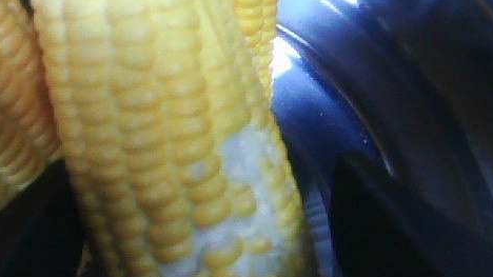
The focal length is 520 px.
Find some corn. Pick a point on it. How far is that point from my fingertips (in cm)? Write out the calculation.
Where the fingertips would meet: pixel (206, 191), depth ≈ 12.0 cm
Corn: pixel (180, 174), depth ≈ 9.1 cm
Forward = object depth - fingertip depth = 9.1 - 12.0 = -2.9 cm
Right of the fingertips ≈ -0.4 cm
Down from the fingertips ≈ -1.0 cm
Straight-line distance = √(forward² + right² + down²) = √((-2.9)² + (-0.4)² + (-1.0)²) = 3.1 cm
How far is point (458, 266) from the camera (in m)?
0.074
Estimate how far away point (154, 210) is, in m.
0.092
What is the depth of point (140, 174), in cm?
9.2
